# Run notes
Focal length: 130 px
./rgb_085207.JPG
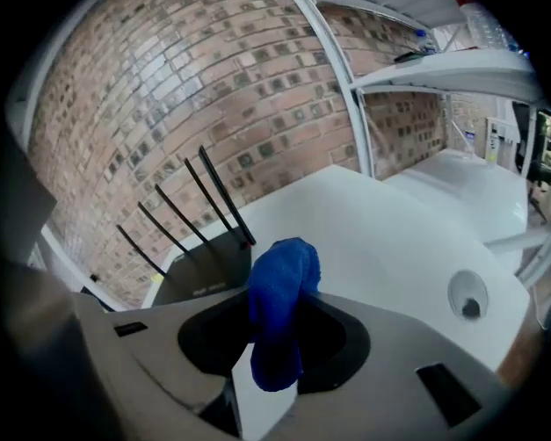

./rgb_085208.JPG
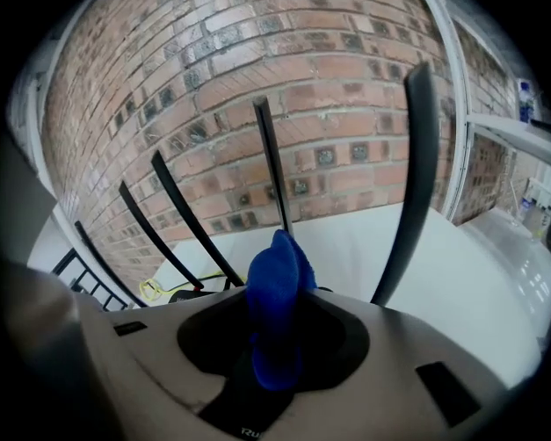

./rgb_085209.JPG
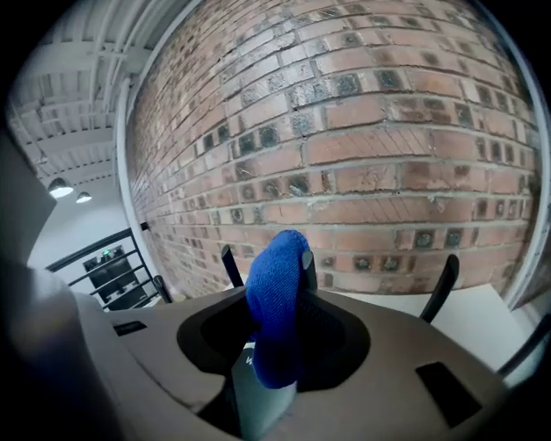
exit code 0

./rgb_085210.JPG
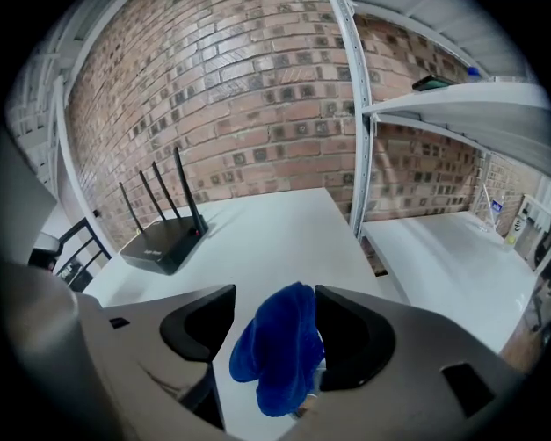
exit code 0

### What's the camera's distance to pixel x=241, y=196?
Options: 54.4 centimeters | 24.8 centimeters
54.4 centimeters

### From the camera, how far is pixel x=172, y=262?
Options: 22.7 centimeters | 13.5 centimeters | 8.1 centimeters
22.7 centimeters

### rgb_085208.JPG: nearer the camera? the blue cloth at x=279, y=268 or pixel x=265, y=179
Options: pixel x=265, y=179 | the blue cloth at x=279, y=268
the blue cloth at x=279, y=268

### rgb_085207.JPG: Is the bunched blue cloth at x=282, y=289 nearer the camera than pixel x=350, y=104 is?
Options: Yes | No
Yes

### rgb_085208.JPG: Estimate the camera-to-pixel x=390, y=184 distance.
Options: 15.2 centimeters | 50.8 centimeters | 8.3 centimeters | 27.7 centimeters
27.7 centimeters

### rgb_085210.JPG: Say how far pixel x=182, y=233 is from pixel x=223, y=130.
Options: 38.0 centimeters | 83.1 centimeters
38.0 centimeters

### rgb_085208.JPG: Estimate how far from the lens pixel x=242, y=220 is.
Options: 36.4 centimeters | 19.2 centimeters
36.4 centimeters

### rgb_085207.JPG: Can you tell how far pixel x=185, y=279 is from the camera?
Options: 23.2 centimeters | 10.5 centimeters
23.2 centimeters

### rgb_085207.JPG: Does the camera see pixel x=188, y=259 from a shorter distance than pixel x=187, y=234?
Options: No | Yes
Yes

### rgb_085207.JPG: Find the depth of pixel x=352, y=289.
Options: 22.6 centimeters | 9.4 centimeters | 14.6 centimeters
14.6 centimeters

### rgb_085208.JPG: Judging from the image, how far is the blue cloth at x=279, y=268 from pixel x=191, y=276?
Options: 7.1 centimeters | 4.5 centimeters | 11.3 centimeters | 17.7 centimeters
17.7 centimeters

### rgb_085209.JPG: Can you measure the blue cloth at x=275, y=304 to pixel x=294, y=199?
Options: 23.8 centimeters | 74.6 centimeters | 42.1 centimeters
23.8 centimeters

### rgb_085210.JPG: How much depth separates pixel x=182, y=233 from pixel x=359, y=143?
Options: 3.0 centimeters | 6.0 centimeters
6.0 centimeters

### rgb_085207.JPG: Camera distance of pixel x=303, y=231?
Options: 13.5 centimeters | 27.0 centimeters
27.0 centimeters

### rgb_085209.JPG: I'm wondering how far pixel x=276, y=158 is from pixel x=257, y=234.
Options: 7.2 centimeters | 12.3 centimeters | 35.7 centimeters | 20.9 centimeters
20.9 centimeters

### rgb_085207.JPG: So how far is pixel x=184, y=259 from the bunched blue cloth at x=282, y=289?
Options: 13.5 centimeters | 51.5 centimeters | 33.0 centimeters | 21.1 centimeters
33.0 centimeters

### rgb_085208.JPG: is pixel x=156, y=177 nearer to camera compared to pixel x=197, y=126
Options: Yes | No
No

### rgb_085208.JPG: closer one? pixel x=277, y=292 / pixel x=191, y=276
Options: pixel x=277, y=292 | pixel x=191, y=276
pixel x=277, y=292

